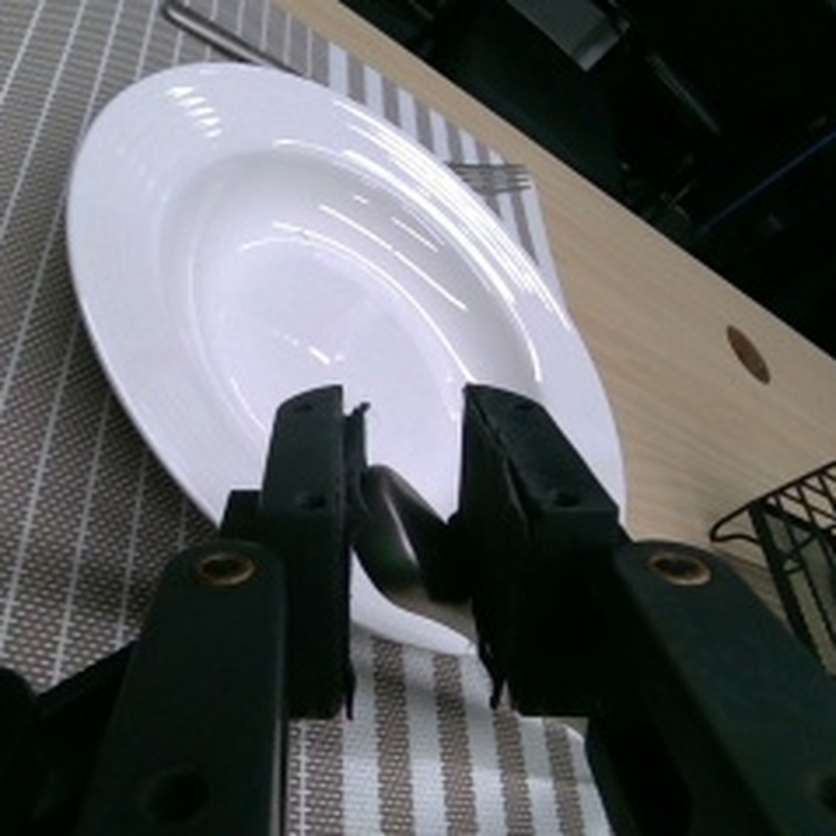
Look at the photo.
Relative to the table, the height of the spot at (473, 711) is 0.0 cm.
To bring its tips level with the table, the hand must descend 9.5 cm.
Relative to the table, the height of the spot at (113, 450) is 0.0 cm.
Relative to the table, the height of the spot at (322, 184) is 2.1 cm.
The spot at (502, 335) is 2.3 cm above the table.
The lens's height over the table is 16.8 cm.
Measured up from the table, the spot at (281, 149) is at 2.8 cm.
